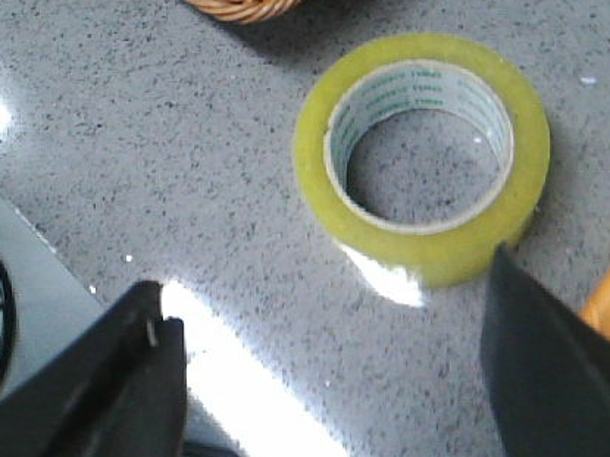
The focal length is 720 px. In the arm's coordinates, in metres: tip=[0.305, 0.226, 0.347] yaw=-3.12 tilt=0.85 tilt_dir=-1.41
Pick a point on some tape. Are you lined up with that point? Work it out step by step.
Tape: pixel (409, 72)
Going straight down, the gripper lands at: (413, 443)
Offset right in the image ≈ 0.012 m
Offset up in the image ≈ 0.154 m
Image right, in the arm's axes = (cos(yaw), sin(yaw)) = (cos(-3.12), sin(-3.12)) = (-1.000, -0.022)
Image up, in the arm's axes = (-sin(yaw), cos(yaw)) = (0.022, -1.000)
Move = offset right × image right + offset up × image up = 0.012 × (-1.000, -0.022) + 0.154 × (0.022, -1.000) = (-0.009, -0.154) m
Target = tip + move = (0.305, 0.226) + (-0.009, -0.154) = (0.296, 0.072) m
Distance to move = √((-0.009)² + (-0.154)²) = 0.154 m
Lined up (within 0.02 m)? 0.154 ≥ 0.02, so no
